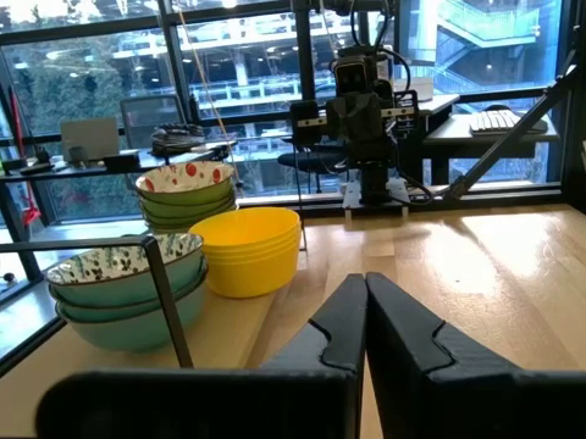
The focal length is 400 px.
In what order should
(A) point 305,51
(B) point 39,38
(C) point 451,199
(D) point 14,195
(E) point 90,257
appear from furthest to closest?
1. (B) point 39,38
2. (D) point 14,195
3. (A) point 305,51
4. (C) point 451,199
5. (E) point 90,257

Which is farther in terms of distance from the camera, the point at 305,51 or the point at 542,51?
the point at 542,51

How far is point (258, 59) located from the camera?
10.420ft

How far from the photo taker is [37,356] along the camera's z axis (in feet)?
1.193

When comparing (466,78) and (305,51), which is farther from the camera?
(466,78)

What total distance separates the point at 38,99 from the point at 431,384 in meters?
4.060

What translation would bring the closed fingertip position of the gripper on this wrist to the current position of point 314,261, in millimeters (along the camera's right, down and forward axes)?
(13, 43, 486)

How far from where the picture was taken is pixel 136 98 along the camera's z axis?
10.924 feet

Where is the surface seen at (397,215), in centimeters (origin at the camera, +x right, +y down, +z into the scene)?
(20.0, -0.8, 74.2)

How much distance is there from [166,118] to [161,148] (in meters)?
1.120

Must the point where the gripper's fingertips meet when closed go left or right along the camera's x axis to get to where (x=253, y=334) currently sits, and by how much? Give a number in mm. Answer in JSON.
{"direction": "left", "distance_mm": 55}

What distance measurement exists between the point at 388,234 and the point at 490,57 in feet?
9.626

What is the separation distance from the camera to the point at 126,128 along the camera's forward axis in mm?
3355

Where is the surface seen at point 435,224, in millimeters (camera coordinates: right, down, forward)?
(250, 10, 675)

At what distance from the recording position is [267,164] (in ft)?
11.058

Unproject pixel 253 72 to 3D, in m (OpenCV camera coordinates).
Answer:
(-0.310, -1.175, 3.212)

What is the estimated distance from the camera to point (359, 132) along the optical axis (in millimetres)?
574

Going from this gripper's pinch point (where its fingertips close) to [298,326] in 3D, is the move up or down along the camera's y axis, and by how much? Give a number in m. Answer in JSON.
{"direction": "down", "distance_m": 0.097}

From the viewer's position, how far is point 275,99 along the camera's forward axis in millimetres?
3244

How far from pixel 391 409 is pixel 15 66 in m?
4.141

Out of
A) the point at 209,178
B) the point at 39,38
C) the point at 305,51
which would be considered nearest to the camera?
the point at 209,178

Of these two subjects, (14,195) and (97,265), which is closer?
(97,265)

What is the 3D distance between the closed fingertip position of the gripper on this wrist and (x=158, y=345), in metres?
0.272

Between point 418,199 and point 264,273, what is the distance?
18.11 inches

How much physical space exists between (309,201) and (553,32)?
305.0 centimetres

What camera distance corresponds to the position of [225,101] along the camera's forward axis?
130.15 inches

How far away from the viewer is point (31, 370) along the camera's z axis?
344mm
